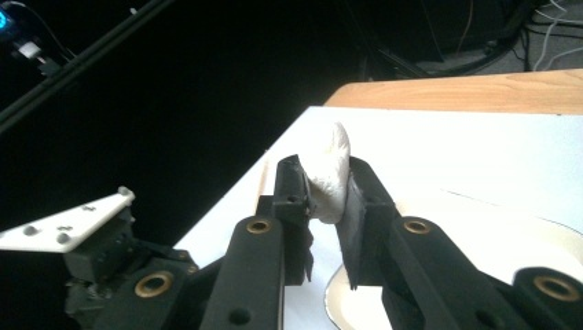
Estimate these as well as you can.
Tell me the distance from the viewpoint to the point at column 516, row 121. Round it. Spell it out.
thirty centimetres

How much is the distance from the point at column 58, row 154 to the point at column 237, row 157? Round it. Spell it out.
fifty-seven centimetres

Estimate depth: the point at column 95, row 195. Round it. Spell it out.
ninety-five centimetres

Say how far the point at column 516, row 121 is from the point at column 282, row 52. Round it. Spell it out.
one hundred four centimetres

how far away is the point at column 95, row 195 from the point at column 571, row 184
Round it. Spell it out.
one hundred eleven centimetres

